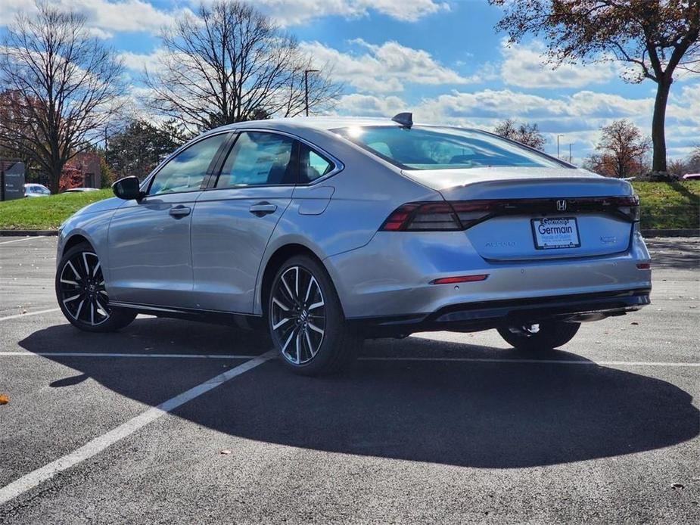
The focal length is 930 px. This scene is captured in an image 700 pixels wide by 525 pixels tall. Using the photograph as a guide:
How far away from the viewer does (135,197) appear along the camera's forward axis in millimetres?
7406

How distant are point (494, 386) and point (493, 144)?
5.85 feet

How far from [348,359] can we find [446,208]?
1189 millimetres

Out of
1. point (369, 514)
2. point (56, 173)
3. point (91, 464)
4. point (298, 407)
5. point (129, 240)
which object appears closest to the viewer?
point (369, 514)

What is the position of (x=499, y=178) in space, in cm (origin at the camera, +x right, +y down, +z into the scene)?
(84, -47, 523)

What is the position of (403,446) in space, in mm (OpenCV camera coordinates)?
(246, 842, 4254)

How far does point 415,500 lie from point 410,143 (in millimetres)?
2964

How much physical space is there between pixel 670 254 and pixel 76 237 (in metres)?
12.7

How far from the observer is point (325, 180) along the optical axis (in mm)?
5738

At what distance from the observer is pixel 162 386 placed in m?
5.68

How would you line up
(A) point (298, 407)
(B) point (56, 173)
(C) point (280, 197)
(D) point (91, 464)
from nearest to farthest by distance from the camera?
(D) point (91, 464)
(A) point (298, 407)
(C) point (280, 197)
(B) point (56, 173)

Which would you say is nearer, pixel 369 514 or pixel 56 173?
pixel 369 514

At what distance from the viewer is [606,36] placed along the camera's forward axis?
30.4 meters

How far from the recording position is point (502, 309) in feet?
16.8

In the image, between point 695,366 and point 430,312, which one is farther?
point 695,366

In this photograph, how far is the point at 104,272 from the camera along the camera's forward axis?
7648 millimetres

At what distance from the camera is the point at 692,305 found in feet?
30.8

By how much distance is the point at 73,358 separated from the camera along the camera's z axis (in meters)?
6.70

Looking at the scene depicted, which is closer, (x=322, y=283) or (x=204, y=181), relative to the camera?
(x=322, y=283)

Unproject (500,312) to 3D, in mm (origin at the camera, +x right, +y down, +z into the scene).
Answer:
(827, 272, 5113)

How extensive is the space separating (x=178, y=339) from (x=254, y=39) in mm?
40877

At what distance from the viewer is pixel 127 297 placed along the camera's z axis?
24.3 feet

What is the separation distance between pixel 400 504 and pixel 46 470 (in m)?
1.54
